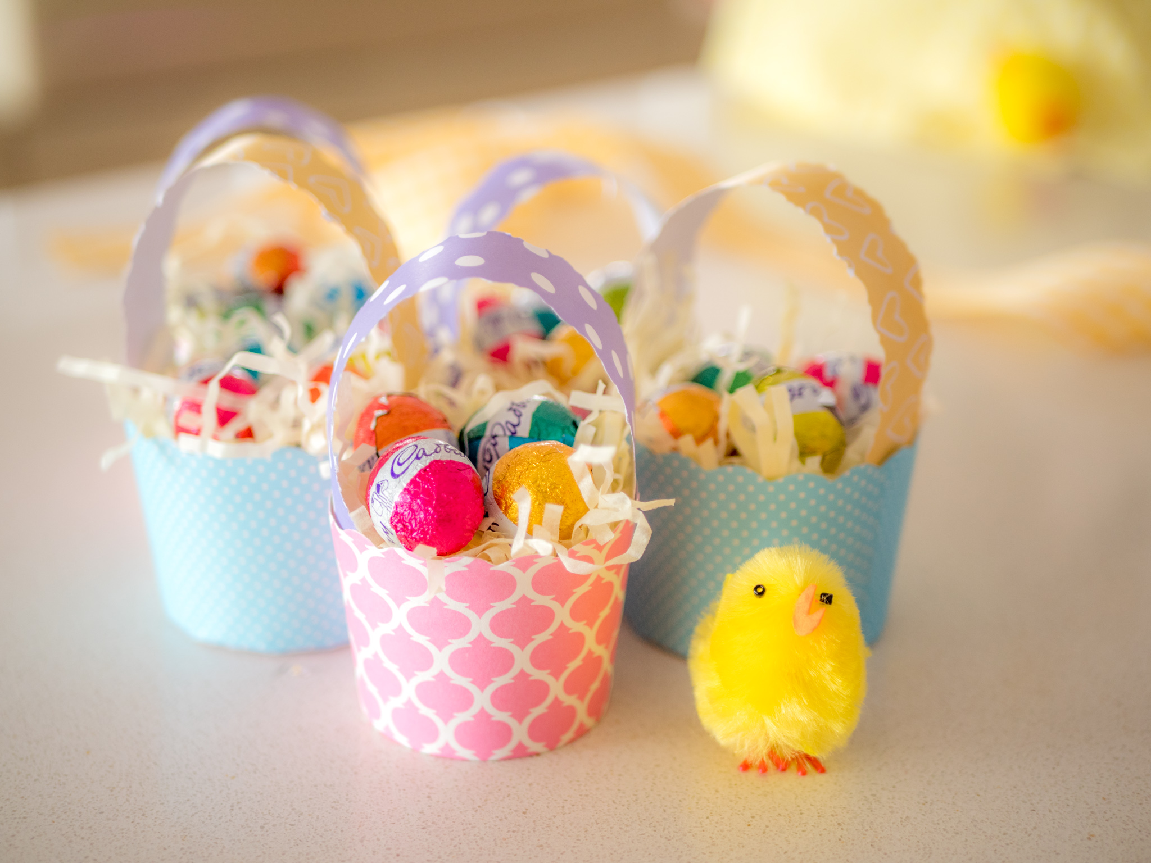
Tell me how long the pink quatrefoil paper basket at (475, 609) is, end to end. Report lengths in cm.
11 cm
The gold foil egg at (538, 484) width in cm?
2 cm
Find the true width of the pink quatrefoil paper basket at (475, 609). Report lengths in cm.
6 cm
